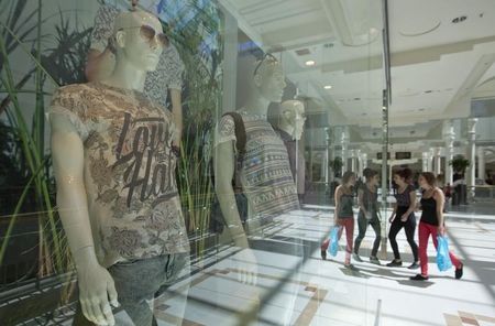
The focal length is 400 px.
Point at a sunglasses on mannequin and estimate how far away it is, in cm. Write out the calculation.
Pixel: (151, 34)
Edge pixels: (120, 29), (167, 42)
Apparent size = sqrt((167 - 120)**2 + (42 - 29)**2) = 49 px
True size ~ 16.5 cm
Distance from the camera = focal length * true size / apparent size = 400 * 16.5 / 49 = 134.7 cm
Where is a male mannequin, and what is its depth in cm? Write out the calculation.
Pixel: (257, 159)
Edge pixels: (246, 280), (266, 55)
Apparent size = sqrt((266 - 246)**2 + (280 - 55)**2) = 226 px
True size ~ 115.6 cm
Distance from the camera = focal length * true size / apparent size = 400 * 115.6 / 226 = 204.6 cm
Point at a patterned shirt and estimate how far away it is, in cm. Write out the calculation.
Pixel: (125, 171)
Edge pixels: (99, 83), (152, 254)
Apparent size = sqrt((152 - 99)**2 + (254 - 83)**2) = 179 px
True size ~ 57.8 cm
Distance from the camera = focal length * true size / apparent size = 400 * 57.8 / 179 = 129.2 cm
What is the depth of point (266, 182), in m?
2.08
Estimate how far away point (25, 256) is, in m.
1.19
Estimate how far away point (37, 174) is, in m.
1.21
